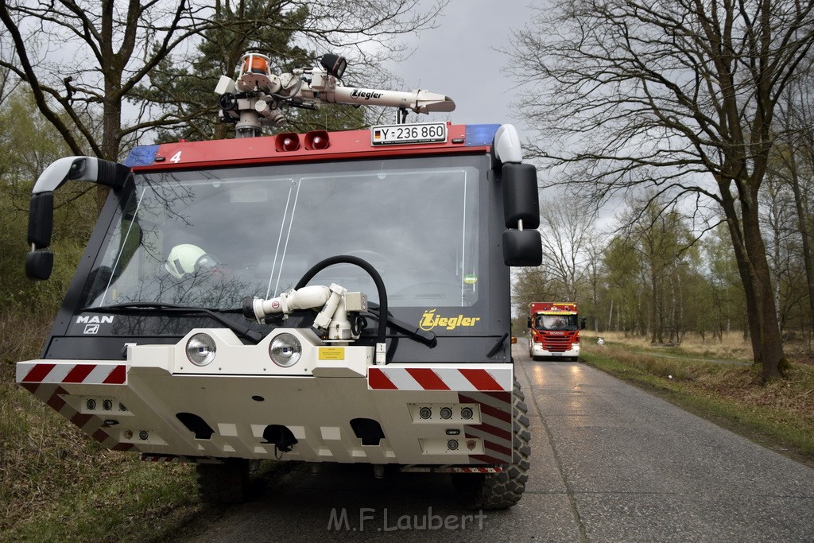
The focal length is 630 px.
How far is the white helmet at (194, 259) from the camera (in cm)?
385.9
